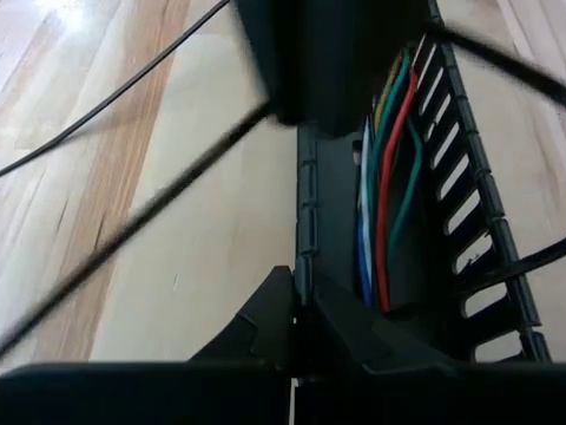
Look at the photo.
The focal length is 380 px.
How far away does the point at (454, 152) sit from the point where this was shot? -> 5.9 inches
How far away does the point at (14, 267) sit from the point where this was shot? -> 6.0 inches
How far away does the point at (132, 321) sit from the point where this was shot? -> 5.5 inches
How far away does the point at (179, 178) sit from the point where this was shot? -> 6.9 inches
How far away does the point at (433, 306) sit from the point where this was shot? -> 5.7 inches
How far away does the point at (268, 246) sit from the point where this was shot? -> 6.2 inches
